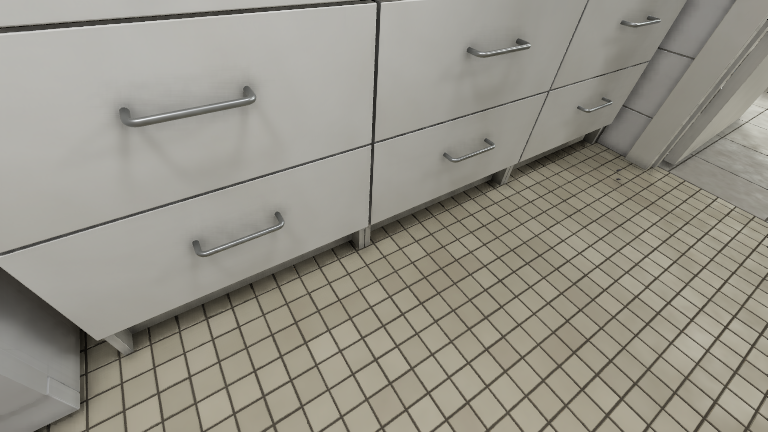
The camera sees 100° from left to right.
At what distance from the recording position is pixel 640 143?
1200mm

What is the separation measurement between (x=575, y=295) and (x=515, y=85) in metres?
0.54

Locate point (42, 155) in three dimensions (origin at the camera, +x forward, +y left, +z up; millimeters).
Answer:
(358, 380, 67)

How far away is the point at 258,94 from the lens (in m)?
0.45

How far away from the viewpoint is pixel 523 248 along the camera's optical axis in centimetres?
90.2

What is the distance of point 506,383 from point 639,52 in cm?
107.5

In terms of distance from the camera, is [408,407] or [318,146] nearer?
[318,146]

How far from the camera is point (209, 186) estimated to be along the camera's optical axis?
0.49 m

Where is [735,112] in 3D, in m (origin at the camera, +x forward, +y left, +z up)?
(1.356, -1.483, 0.437)

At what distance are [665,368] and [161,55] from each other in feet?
3.41

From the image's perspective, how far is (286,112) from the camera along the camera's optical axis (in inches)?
19.08

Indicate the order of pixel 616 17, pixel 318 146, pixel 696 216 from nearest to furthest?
pixel 318 146 < pixel 616 17 < pixel 696 216

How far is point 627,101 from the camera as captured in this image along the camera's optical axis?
1201 millimetres

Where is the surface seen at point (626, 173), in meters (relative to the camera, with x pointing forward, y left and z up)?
(1.196, -0.902, 0.158)

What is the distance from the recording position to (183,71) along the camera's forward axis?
1.251 ft

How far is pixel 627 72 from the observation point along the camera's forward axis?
1047 mm

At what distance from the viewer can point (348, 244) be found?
2.864ft

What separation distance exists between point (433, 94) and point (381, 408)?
60.6cm

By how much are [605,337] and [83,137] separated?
0.99 m

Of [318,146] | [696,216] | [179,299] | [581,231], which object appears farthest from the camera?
[696,216]

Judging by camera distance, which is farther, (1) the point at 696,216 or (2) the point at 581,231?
(1) the point at 696,216

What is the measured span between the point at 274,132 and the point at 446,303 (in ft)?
1.76

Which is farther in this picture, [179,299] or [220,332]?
[220,332]
